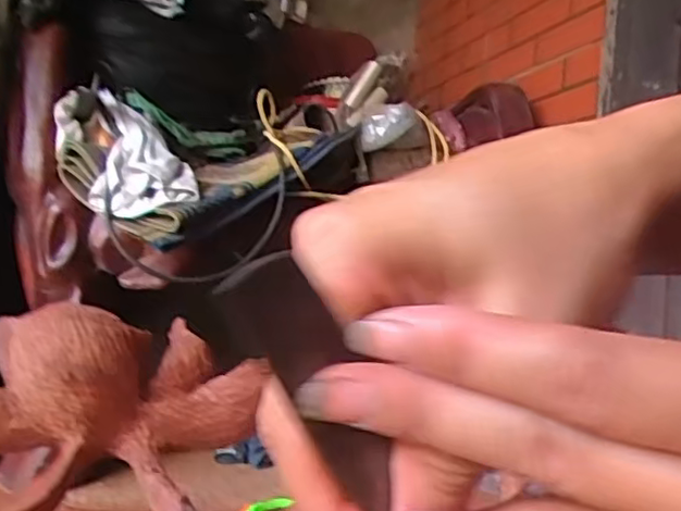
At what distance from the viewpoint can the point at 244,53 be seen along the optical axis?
1.25 metres

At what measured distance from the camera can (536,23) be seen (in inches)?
53.14

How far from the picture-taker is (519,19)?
1.40 meters

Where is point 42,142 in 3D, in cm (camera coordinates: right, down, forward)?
(-42.8, -16.2, 101.6)

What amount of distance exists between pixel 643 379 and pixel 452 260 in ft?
0.15

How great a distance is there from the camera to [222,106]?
4.383 feet

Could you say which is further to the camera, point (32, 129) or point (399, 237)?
point (32, 129)

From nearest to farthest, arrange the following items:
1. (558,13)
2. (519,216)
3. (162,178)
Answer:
(519,216), (162,178), (558,13)

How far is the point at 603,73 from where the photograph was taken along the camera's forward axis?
119.9 centimetres

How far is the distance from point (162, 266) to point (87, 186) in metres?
0.18

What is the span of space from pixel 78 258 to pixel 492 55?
0.95m

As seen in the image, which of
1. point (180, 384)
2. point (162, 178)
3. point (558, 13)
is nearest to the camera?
point (180, 384)

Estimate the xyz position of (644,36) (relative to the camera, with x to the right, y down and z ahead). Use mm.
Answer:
(500, -360, 1160)

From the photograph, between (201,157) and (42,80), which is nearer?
(42,80)

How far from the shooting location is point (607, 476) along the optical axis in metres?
0.13

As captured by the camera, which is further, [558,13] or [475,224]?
[558,13]

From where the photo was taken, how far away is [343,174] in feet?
3.98

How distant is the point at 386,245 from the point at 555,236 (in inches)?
1.42

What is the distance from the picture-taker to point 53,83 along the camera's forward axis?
3.334 feet

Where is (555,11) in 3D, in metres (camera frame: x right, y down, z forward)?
(0.399, -0.453, 1.310)

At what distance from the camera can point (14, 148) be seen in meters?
1.00

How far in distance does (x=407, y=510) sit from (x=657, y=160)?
101 millimetres

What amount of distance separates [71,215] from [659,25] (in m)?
0.97
